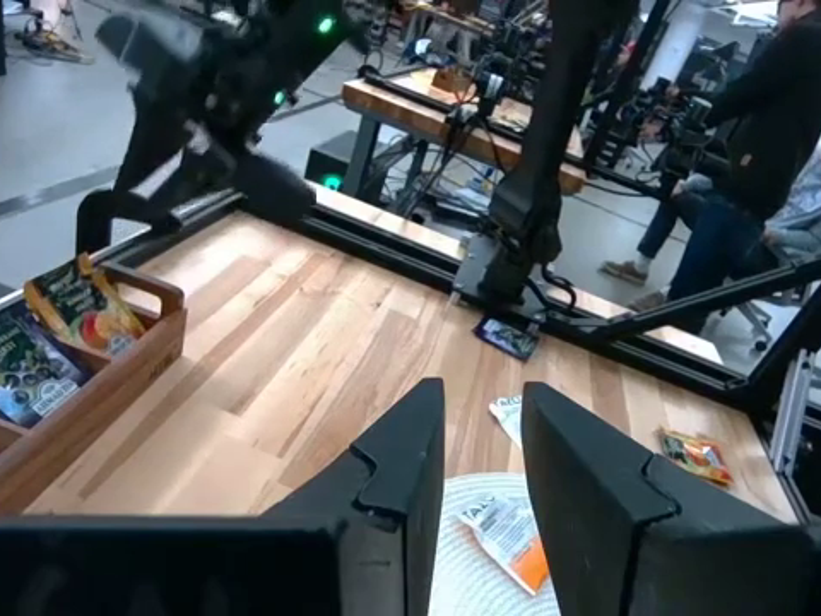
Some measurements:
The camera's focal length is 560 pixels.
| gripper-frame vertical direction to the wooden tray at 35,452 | down |
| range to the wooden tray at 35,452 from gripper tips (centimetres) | 32.5 |
